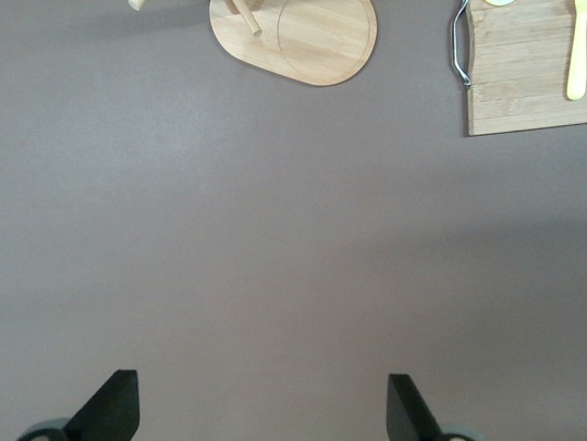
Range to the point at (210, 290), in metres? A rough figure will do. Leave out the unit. 0.62
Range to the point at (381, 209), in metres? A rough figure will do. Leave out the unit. 0.60
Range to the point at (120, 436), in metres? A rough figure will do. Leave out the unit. 0.13
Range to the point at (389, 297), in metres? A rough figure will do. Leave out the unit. 0.62
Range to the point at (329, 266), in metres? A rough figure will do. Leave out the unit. 0.61
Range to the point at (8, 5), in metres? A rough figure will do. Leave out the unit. 0.56
